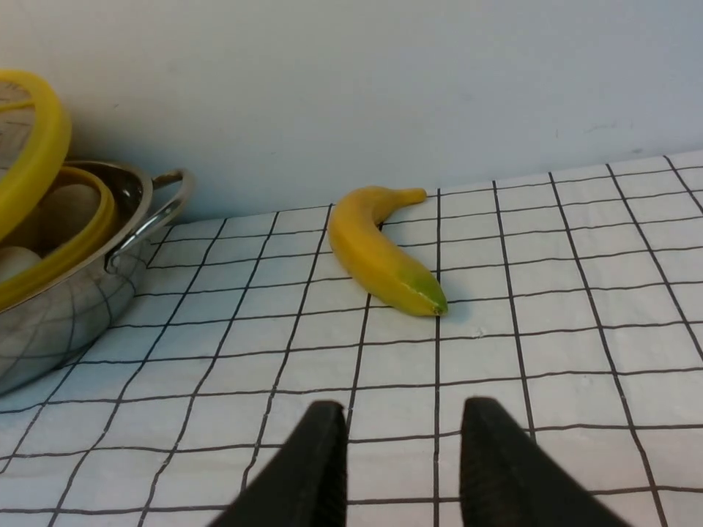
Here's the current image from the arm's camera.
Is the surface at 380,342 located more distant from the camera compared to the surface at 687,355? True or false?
True
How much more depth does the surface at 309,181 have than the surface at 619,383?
The offset in depth of the surface at 309,181 relative to the surface at 619,383 is 23.5 cm.
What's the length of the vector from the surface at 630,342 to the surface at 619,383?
A string stretched from the surface at 630,342 to the surface at 619,383 would measure 3.3 cm.
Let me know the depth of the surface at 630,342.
The distance from the camera to the surface at 630,342 is 35.9 cm.
